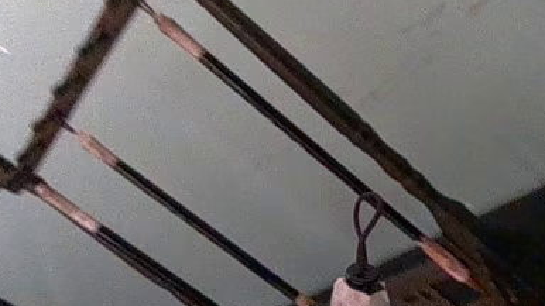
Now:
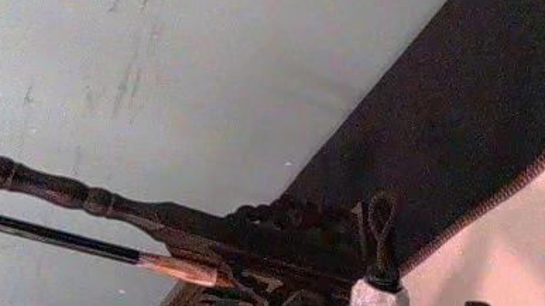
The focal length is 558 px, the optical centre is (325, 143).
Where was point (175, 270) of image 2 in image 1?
[442, 257]
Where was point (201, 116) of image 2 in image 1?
[421, 139]
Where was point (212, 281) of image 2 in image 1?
[464, 277]
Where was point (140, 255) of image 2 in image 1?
[420, 235]
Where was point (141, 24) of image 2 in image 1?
[420, 49]
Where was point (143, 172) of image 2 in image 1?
hidden
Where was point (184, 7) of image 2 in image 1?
[463, 48]
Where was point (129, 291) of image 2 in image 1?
hidden
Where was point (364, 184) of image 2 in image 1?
out of view
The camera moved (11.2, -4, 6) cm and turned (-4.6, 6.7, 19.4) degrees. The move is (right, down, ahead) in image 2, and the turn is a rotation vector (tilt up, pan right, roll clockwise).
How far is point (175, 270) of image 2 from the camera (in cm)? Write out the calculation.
Same point in image 1: (442, 257)
Lens distortion: small
Corrected for the turn = (442, 257) rotated by (4.6, -6.7, -19.4) degrees = (398, 177)
Parallax in x = 398 - 175 = 223 px
Pixels from centre = 398 - 325 = 73 px
Depth = (focal length · move right - pixels from centre · move ahead) / parallax = (558 · 11.2 - 73 · 6) / 223 = (6249.6 - 438) / 223 = 5811.6 / 223 = 26.1 cm
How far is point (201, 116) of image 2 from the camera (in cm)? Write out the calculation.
Same point in image 1: (421, 139)
Lens distortion: small
Corrected for the turn = (421, 139) rotated by (4.6, -6.7, -19.4) degrees = (342, 75)
Parallax in x = 342 - 201 = 141 px
Pixels from centre = 342 - 325 = 17 px
Depth = (focal length · move right - pixels from centre · move ahead) / parallax = (558 · 11.2 - 17 · 6) / 141 = (6249.6 - 102) / 141 = 6147.6 / 141 = 43.6 cm
